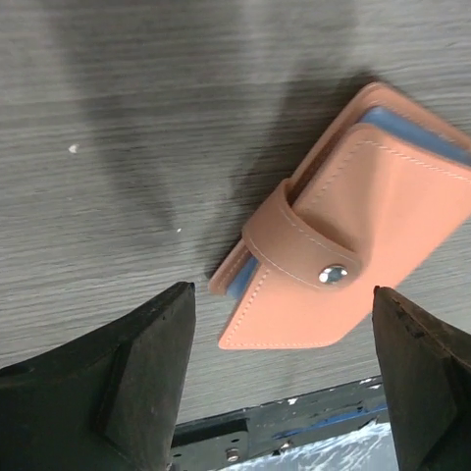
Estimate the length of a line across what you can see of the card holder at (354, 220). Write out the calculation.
True size: about 11.6 cm
Opposite edges: (222, 347), (446, 123)
Apparent size = sqrt((446 - 222)^2 + (347 - 123)^2) = 317 px
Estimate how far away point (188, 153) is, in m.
0.131
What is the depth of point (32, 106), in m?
0.108
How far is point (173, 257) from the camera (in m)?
0.162
